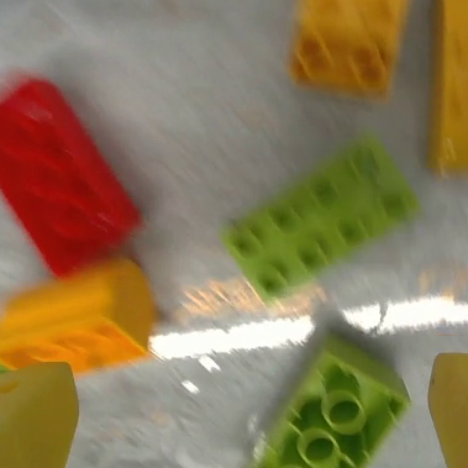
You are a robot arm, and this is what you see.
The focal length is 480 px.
how far away is the lime brick located at (320,216) from the camera in this shot
I need it in centimeters. -> 16.2 cm
Nearer to the end effector: the red brick located at (48,173) or the orange brick located at (73,321)? -> the orange brick
Side offset from my fingertips to the lime brick located at (320,216)? I need it in centimeters. -> right by 2.4 cm
